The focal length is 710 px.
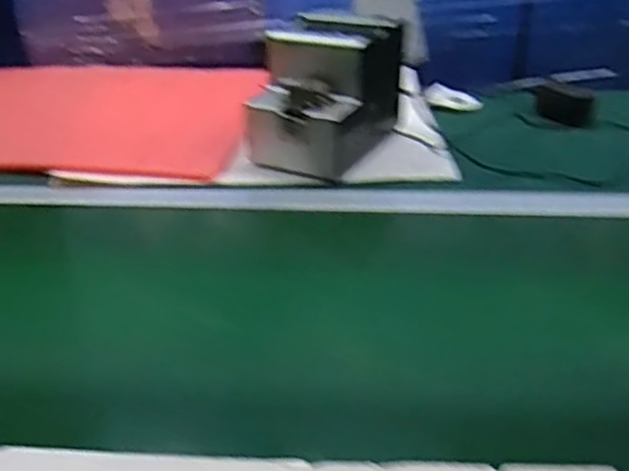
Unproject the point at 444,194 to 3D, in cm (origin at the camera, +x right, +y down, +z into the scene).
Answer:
(14.5, -4.5, 82.1)

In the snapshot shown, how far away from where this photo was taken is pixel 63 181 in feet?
2.811

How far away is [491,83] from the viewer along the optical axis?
47.90 inches

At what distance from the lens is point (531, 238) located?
1232 mm

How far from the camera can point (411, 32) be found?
46.02 inches

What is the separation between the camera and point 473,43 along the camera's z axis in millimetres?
1194

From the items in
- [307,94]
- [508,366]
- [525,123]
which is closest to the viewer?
[307,94]

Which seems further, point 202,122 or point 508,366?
point 508,366

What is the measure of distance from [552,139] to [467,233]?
321 mm

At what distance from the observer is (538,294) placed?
123.7 centimetres

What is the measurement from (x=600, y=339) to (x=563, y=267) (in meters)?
0.135

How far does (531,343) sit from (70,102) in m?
0.866

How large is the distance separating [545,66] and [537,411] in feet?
1.883

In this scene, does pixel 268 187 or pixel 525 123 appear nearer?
pixel 268 187

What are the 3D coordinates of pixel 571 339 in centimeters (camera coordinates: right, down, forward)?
(43.3, 17.8, 122.7)

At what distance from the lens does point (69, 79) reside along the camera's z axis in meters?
1.180

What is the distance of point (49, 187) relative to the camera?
2.773 ft

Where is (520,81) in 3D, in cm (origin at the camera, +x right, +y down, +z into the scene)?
(32.7, -24.5, 118.7)

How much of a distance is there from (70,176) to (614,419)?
37.38 inches

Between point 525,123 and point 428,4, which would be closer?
point 525,123

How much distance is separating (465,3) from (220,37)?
15.48 inches

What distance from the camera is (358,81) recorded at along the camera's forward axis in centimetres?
83.1

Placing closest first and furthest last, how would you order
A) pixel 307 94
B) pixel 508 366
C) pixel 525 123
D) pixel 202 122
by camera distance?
pixel 307 94 → pixel 525 123 → pixel 202 122 → pixel 508 366
